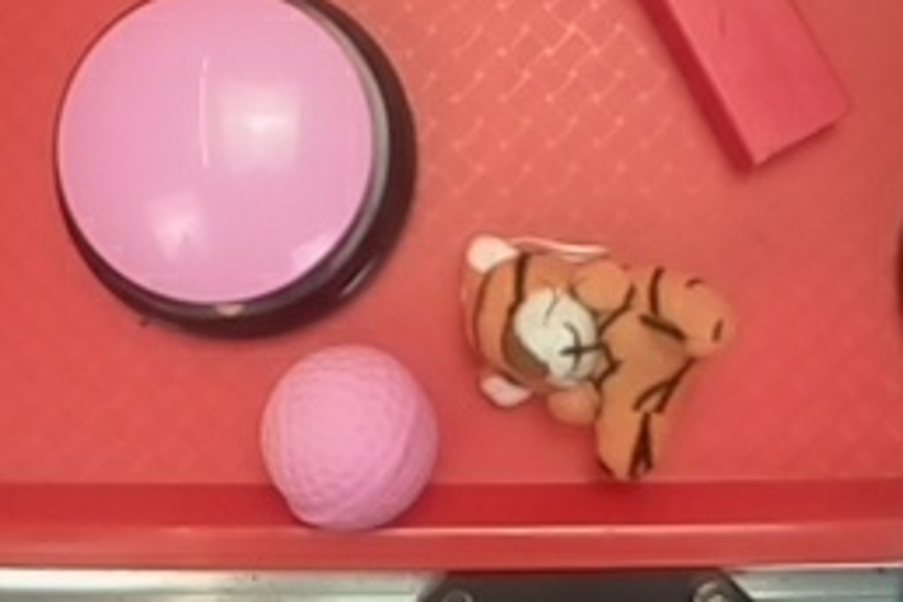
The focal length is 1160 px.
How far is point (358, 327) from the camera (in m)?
0.282
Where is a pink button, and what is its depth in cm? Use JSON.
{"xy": [229, 148], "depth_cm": 25.2}
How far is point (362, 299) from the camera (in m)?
0.282
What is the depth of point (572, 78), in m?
0.287
